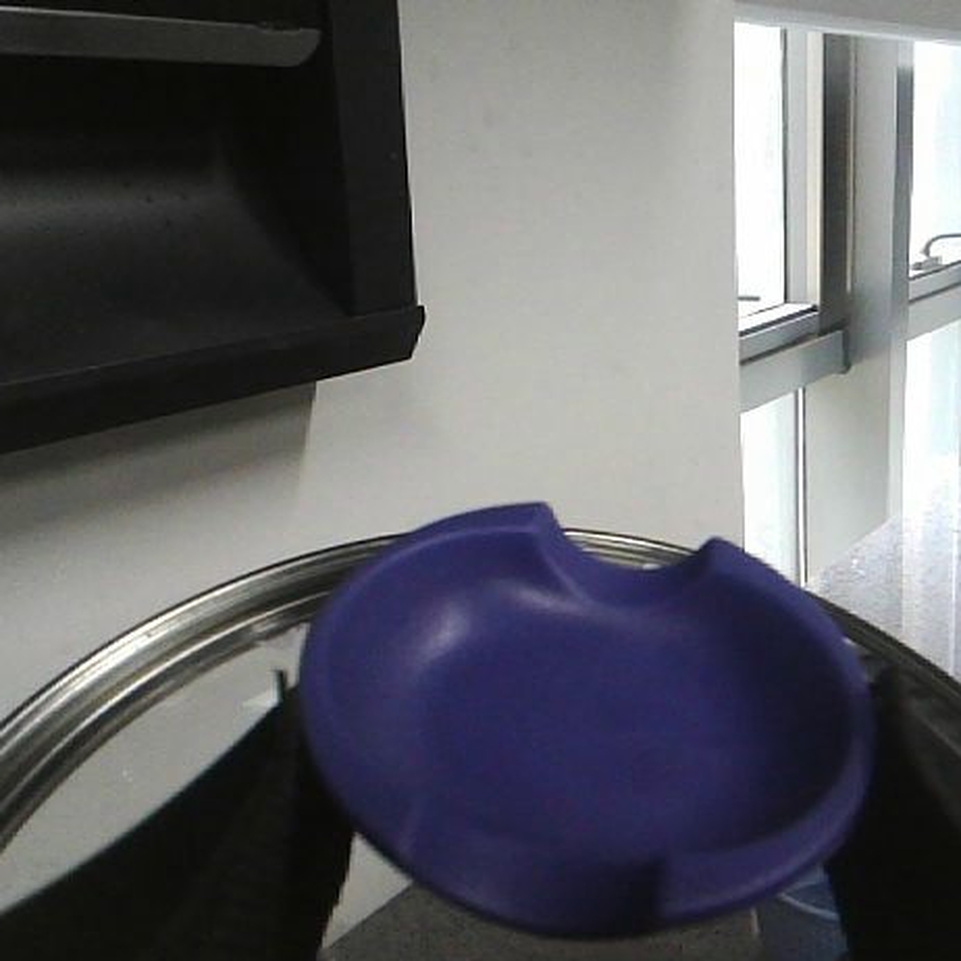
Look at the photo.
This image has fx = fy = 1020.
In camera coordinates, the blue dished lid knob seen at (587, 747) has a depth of 10.9 cm.
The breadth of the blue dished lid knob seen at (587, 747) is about 5.8 cm.
